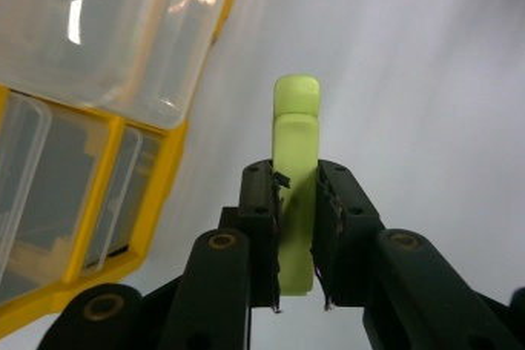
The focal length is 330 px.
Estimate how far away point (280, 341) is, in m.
0.34
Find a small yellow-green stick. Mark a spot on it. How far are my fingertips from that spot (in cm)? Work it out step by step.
Where the fingertips would meet: at (290, 200), depth ≈ 11.4 cm
Small yellow-green stick: at (295, 146), depth ≈ 8.3 cm
Forward = object depth − fingertip depth = 8.3 − 11.4 = -3.1 cm
Right of the fingertips ≈ -0.1 cm
Down from the fingertips ≈ -1.5 cm
Total distance = √(forward² + right² + down²) = √((-3.1)² + (-0.1)² + (-1.5)²) = 3.4 cm
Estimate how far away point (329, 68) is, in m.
0.33
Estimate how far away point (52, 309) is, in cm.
22.1
